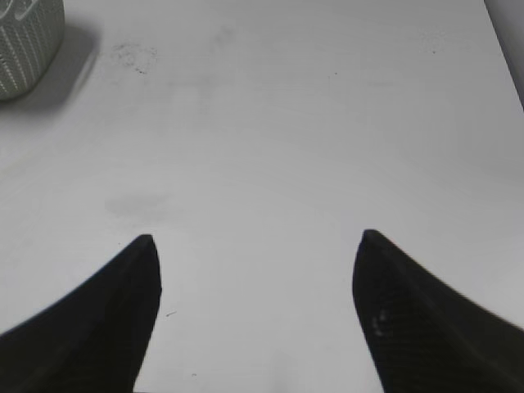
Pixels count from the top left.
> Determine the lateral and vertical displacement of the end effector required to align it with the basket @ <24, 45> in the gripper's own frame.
left by 208 millimetres, up by 34 millimetres
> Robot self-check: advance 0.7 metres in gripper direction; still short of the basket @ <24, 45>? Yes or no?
no
